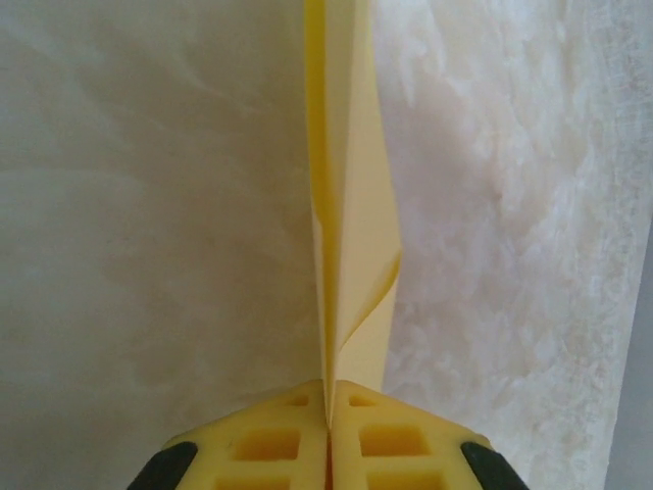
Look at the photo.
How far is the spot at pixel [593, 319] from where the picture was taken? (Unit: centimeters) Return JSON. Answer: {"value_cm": 34.3}
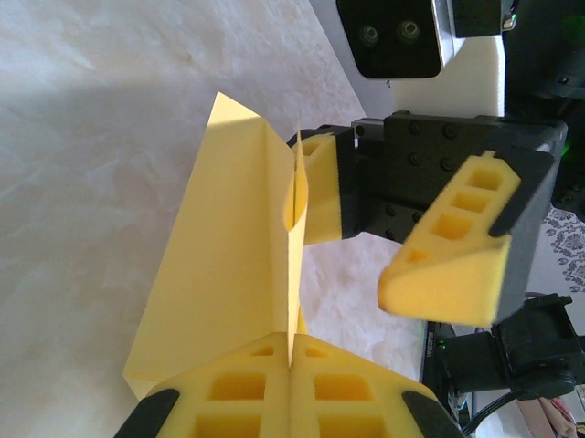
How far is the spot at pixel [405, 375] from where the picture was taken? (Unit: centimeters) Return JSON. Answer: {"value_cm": 34.9}
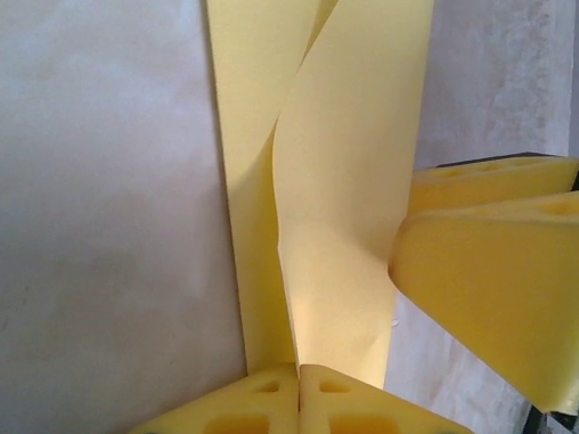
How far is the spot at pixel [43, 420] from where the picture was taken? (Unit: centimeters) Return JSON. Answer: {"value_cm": 6.0}
